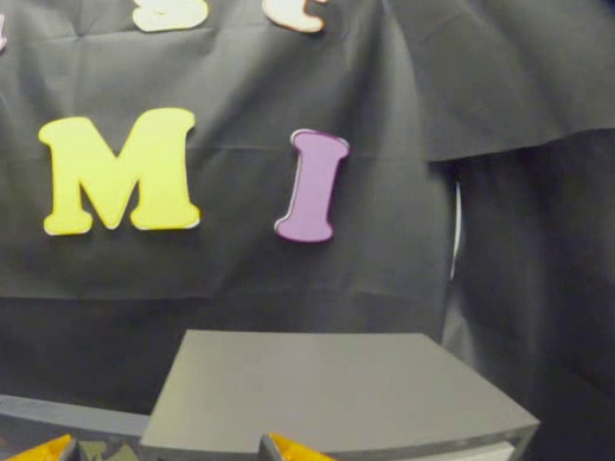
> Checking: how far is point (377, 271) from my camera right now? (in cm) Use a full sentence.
From where the picture was taken, point (377, 271) is about 91.3 centimeters away.
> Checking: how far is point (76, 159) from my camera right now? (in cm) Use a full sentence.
From where the picture was taken, point (76, 159) is about 73.9 centimeters away.
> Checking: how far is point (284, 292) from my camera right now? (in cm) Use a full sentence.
From where the picture was taken, point (284, 292) is about 88.6 centimeters away.
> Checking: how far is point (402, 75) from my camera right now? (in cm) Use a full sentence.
From where the picture was taken, point (402, 75) is about 91.7 centimeters away.
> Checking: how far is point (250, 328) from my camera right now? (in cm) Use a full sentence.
From where the picture was taken, point (250, 328) is about 87.0 centimeters away.
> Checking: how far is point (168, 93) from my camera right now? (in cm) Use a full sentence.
From where the picture was taken, point (168, 93) is about 79.5 centimeters away.
